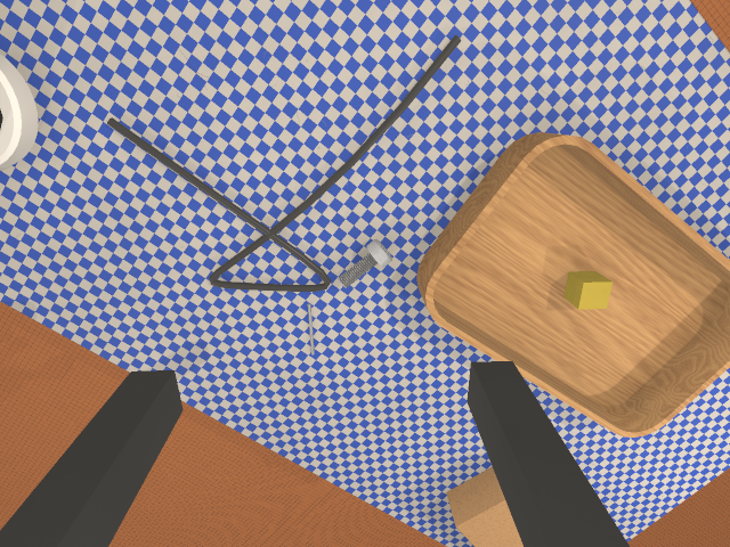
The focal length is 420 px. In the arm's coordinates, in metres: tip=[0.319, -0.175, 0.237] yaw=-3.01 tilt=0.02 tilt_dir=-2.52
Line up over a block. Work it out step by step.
Block: pixel (587, 290)
Spot straight below the gripper: (334, 217)
Error right in the picture: about 0.209 m
Error up in the picture: about -0.061 m
Picture right, in the arm's axes = (cos(yaw), sin(yaw)) = (cos(-3.01), sin(-3.01)) = (-0.991, -0.131)
Picture up, in the arm's axes = (-sin(yaw), cos(yaw)) = (0.131, -0.991)
Move = error right * picture right + error up * picture up = 0.209 * (-0.991, -0.131) + (-0.061) * (0.131, -0.991) = (-0.215, 0.033) m
Goal = tip + move = (0.319, -0.175) + (-0.215, 0.033) = (0.104, -0.142) m
Distance to move = sqrt((-0.215)^2 + 0.033^2) = 0.218 m
Already lined up (within 0.02 m)? 0.218 >= 0.02, so no
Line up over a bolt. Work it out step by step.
Bolt: pixel (366, 263)
Spot straight below the gripper: (334, 217)
Error right in the picture: about 0.025 m
Error up in the picture: about -0.036 m
Picture right, in the arm's axes = (cos(yaw), sin(yaw)) = (cos(-3.01), sin(-3.01)) = (-0.991, -0.131)
Picture up, in the arm's axes = (-sin(yaw), cos(yaw)) = (0.131, -0.991)
Move = error right * picture right + error up * picture up = 0.025 * (-0.991, -0.131) + (-0.036) * (0.131, -0.991) = (-0.029, 0.032) m
Goal = tip + move = (0.319, -0.175) + (-0.029, 0.032) = (0.290, -0.143) m
Distance to move = sqrt((-0.029)^2 + 0.032^2) = 0.043 m
Already lined up (within 0.02 m)? 0.043 >= 0.02, so no
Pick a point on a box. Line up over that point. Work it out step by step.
Box: pixel (484, 512)
Spot straight below the gripper: (334, 217)
Error right in the picture: about 0.138 m
Error up in the picture: about -0.294 m
Picture right, in the arm's axes = (cos(yaw), sin(yaw)) = (cos(-3.01), sin(-3.01)) = (-0.991, -0.131)
Picture up, in the arm's axes = (-sin(yaw), cos(yaw)) = (0.131, -0.991)
Move = error right * picture right + error up * picture up = 0.138 * (-0.991, -0.131) + (-0.294) * (0.131, -0.991) = (-0.175, 0.273) m
Goal = tip + move = (0.319, -0.175) + (-0.175, 0.273) = (0.144, 0.098) m
Distance to move = sqrt((-0.175)^2 + 0.273^2) = 0.324 m
Already lined up (within 0.02 m)? 0.324 >= 0.02, so no
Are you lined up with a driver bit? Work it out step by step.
Driver bit: pixel (310, 328)
Spot straight below the gripper: (334, 217)
Error right in the picture: about -0.025 m
Error up in the picture: about -0.101 m
Picture right, in the arm's axes = (cos(yaw), sin(yaw)) = (cos(-3.01), sin(-3.01)) = (-0.991, -0.131)
Picture up, in the arm's axes = (-sin(yaw), cos(yaw)) = (0.131, -0.991)
Move = error right * picture right + error up * picture up = -0.025 * (-0.991, -0.131) + (-0.101) * (0.131, -0.991) = (0.012, 0.103) m
Goal = tip + move = (0.319, -0.175) + (0.012, 0.103) = (0.331, -0.072) m
Distance to move = sqrt(0.012^2 + 0.103^2) = 0.104 m
Lined up (within 0.02 m)? 0.104 >= 0.02, so no
